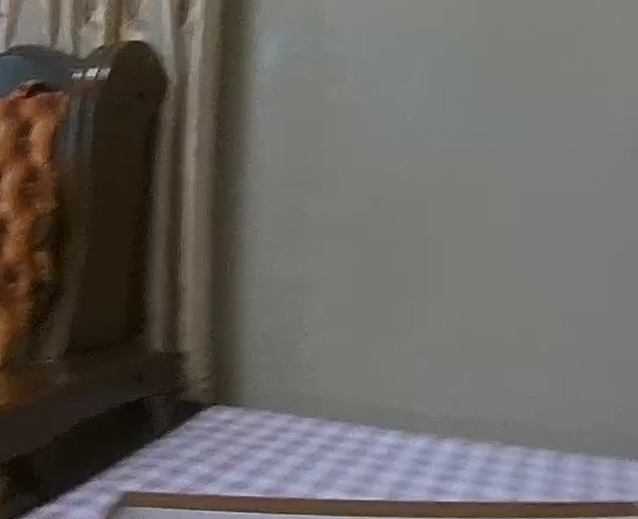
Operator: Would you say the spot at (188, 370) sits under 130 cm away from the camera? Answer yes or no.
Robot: Yes.
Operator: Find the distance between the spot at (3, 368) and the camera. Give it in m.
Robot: The camera is 0.605 m from the spot at (3, 368).
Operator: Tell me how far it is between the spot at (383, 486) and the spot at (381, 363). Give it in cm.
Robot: Around 21.1 cm, point to point.
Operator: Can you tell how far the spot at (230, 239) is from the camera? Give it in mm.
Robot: About 796 mm from the camera.
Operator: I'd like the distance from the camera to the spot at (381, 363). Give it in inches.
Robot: Approximately 28.8 in.
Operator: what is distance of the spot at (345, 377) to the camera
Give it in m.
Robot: Its depth is about 0.747 m.
